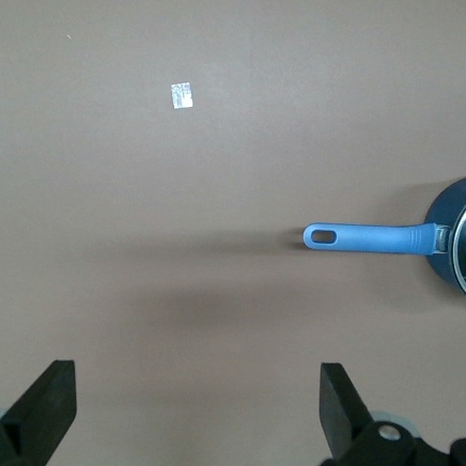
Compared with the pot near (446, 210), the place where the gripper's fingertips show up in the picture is lower.
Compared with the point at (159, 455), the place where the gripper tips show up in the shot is higher.
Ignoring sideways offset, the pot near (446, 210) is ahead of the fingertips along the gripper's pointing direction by 14 in.
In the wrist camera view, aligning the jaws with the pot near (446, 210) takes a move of 11 in to the right and 1 in up.
